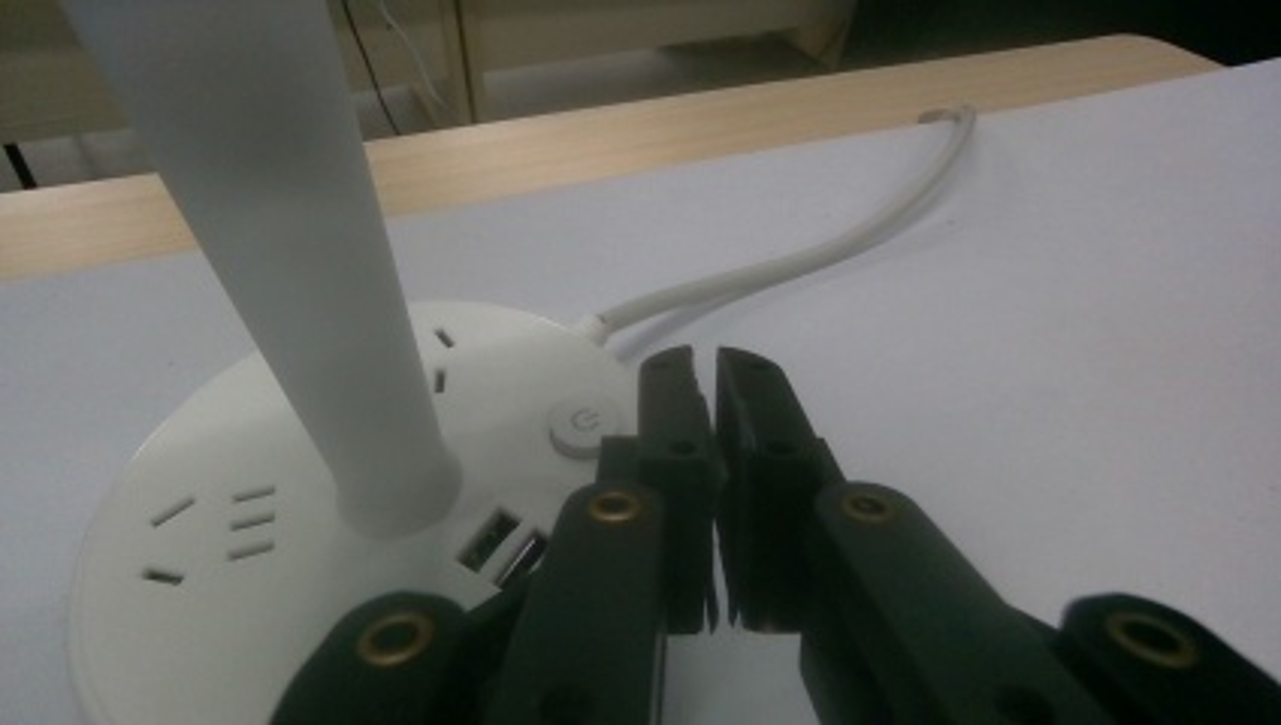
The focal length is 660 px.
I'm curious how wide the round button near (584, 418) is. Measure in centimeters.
1.5 cm
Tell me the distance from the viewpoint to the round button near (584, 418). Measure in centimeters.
14.3 cm
